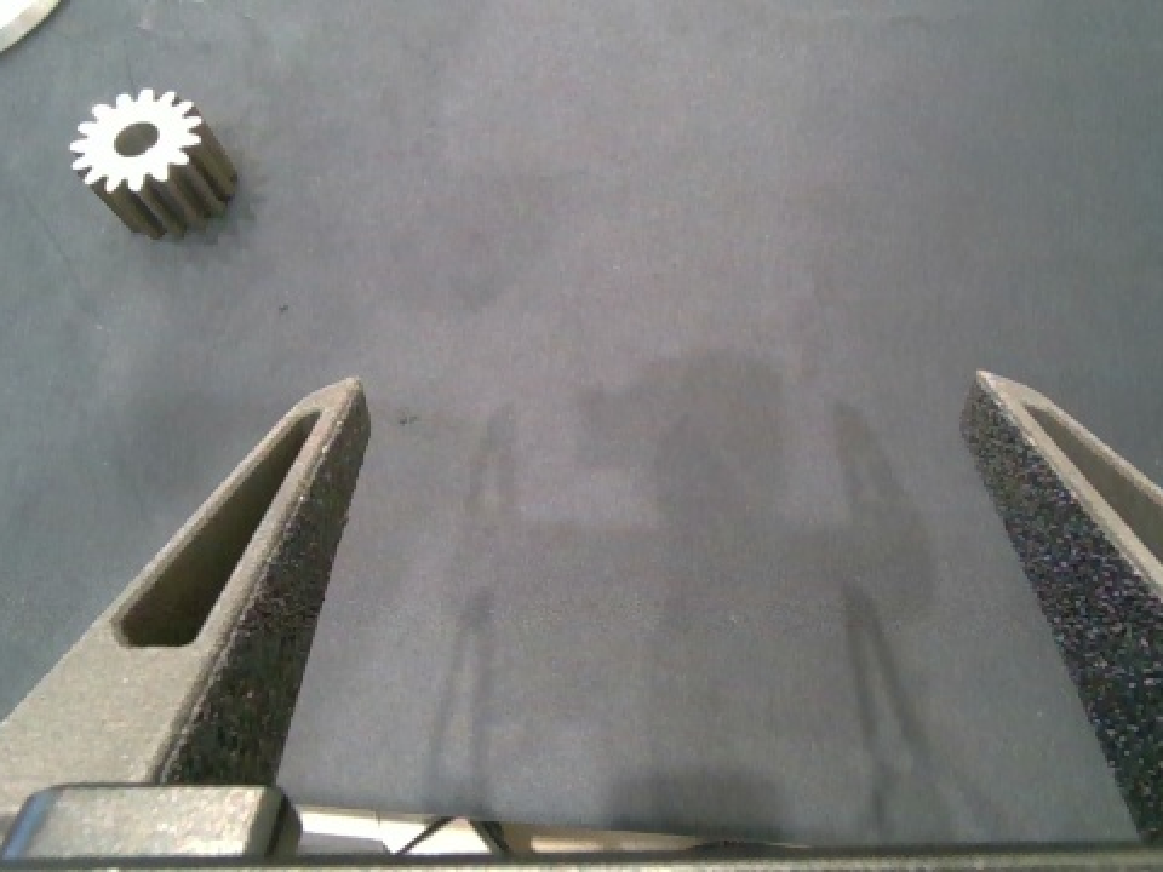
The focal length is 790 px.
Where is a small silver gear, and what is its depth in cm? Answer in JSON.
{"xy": [151, 165], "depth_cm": 24.6}
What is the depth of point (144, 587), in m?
0.082
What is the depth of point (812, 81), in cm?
27.8
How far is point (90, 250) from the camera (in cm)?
26.5
